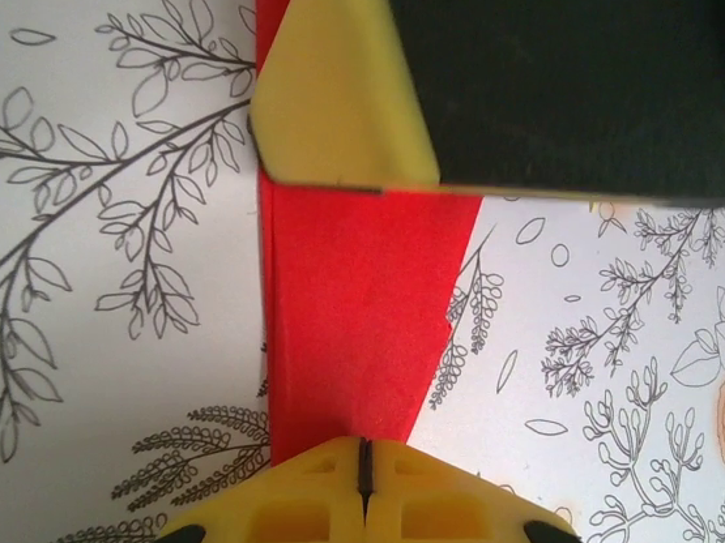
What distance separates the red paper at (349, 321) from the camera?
3.8 inches

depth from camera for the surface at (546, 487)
4.7 inches

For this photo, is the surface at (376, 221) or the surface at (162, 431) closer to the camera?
The surface at (162, 431)

